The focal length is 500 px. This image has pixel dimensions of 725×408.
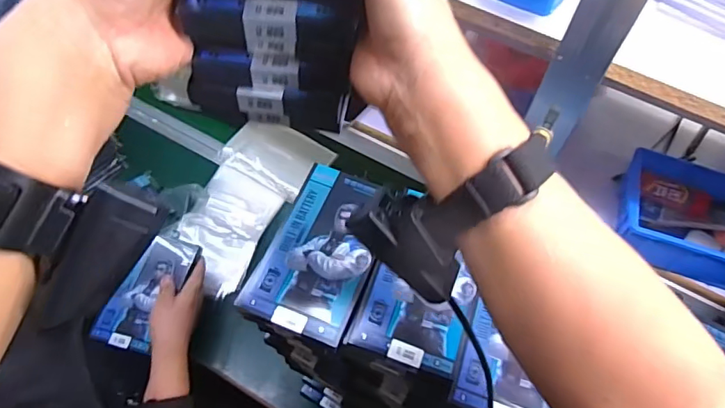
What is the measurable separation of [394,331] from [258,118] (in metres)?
0.217

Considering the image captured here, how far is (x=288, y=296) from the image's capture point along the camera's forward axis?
447 mm

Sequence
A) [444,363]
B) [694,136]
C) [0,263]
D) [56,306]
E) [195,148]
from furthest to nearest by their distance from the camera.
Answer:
[195,148] > [694,136] > [444,363] > [56,306] > [0,263]

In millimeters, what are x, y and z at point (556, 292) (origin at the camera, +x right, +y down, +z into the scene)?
(93, 42, 237)

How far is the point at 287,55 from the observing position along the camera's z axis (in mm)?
306

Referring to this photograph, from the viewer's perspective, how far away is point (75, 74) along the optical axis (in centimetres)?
24.3

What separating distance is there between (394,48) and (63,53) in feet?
0.509

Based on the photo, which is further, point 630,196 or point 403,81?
point 630,196

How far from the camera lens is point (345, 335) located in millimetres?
436

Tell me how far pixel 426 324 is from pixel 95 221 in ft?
0.930

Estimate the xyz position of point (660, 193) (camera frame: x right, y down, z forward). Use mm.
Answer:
(373, -12, 618)

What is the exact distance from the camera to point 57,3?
233mm

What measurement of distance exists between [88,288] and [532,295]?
220 millimetres

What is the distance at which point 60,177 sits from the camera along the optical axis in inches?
9.87

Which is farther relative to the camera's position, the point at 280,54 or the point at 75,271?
the point at 280,54

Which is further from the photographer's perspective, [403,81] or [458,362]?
[458,362]

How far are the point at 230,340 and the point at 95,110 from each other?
22.43 inches

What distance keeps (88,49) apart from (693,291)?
2.195ft

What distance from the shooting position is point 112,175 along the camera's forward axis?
88.0 centimetres

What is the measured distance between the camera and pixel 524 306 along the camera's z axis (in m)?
0.250

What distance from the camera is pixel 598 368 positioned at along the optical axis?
23.2 centimetres

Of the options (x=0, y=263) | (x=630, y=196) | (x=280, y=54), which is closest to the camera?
(x=0, y=263)

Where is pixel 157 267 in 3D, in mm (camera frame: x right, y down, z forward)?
(-294, 92, 730)
